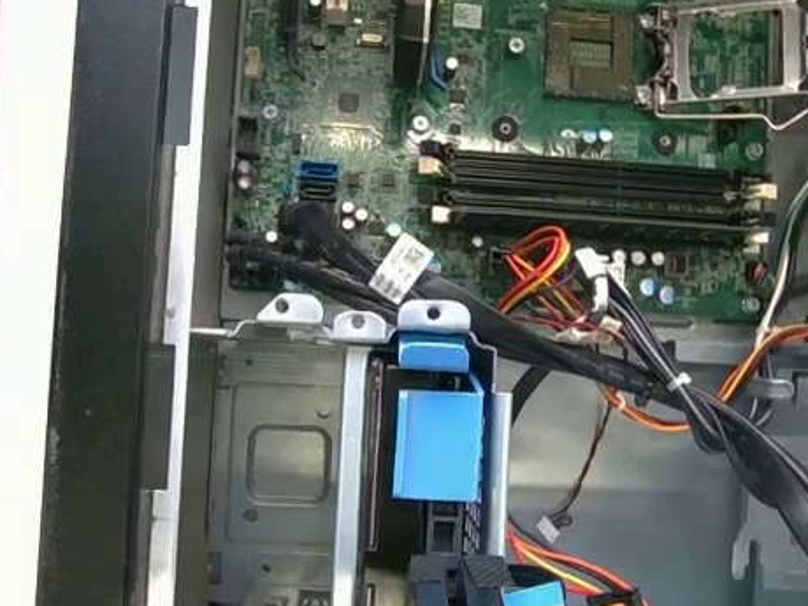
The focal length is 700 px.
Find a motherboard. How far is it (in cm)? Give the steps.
Position in the image: (454, 50)
Endpoints: (240, 102), (746, 106)
Size in pixels = √((746 - 240)² + (106 - 102)²) = 506 px
Real size ≈ 22.6 cm
Distance = focal length · real size / size in pixels = 700 · 22.6 / 506 = 31.3 cm
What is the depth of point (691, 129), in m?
0.321
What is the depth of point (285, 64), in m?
0.308
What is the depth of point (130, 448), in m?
0.146
